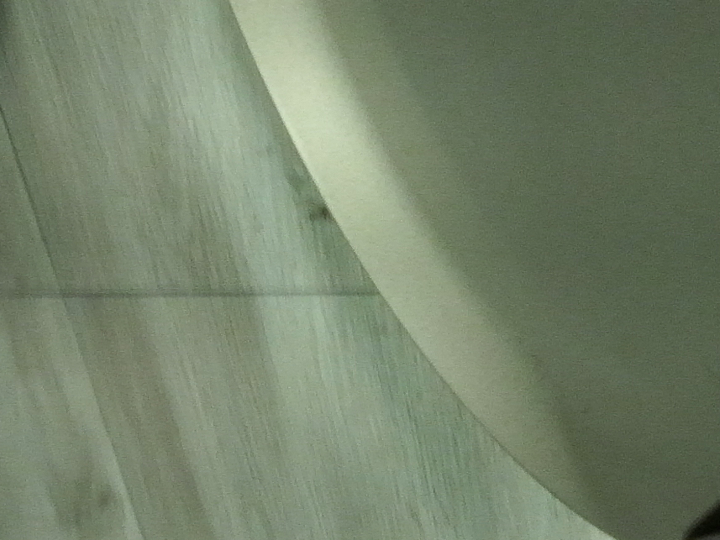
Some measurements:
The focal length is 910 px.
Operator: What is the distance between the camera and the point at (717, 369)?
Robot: 0.176 meters, roughly.
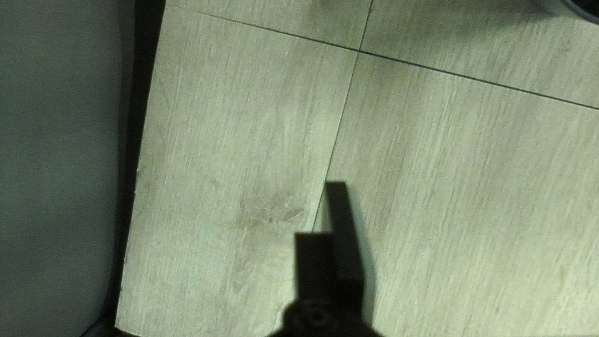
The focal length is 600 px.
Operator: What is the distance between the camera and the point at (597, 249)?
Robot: 0.445 meters, roughly.
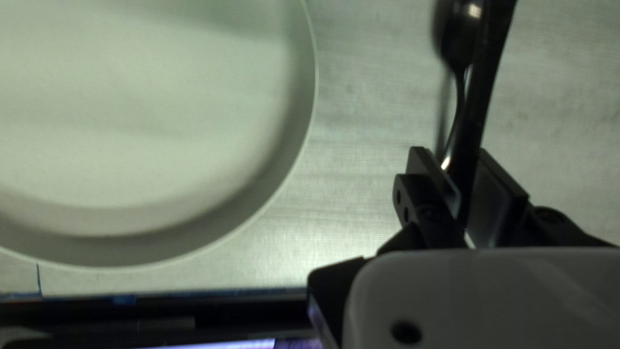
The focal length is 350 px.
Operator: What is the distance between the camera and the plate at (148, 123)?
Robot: 0.230 meters, roughly.
